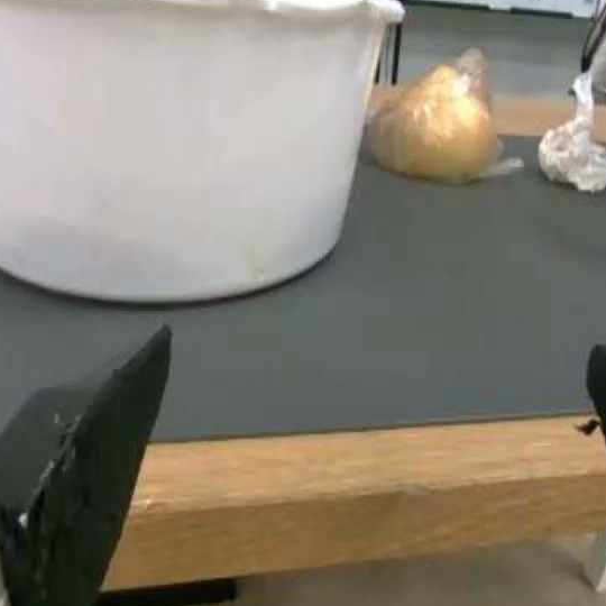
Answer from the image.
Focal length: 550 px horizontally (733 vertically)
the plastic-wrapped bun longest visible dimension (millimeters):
91
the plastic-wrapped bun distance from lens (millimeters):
388
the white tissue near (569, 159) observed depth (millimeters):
426
